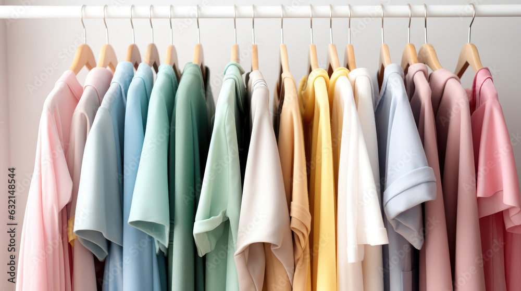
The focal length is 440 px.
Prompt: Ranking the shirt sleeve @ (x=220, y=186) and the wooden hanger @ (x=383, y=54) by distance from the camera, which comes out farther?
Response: That would be the wooden hanger.

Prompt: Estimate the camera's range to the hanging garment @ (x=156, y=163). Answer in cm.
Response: Roughly 65.2 cm from the viewpoint.

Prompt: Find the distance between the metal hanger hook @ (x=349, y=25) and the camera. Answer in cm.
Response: Somewhere near 82.3 cm.

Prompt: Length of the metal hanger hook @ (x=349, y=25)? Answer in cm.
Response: Looks like 7.6 cm.

